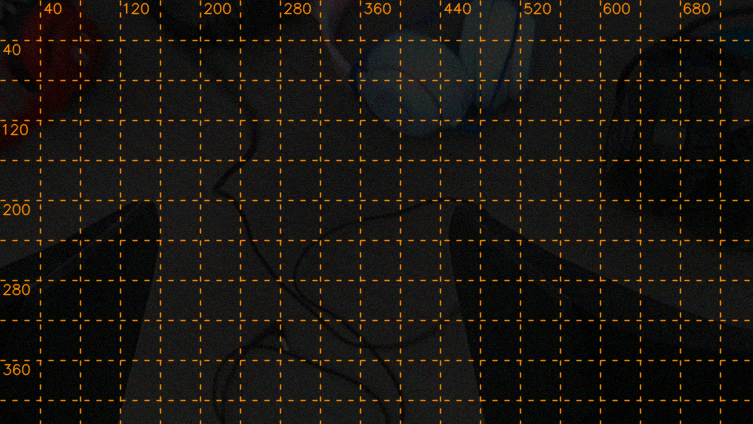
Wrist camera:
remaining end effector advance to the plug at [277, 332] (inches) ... 4
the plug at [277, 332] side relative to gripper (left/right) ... left
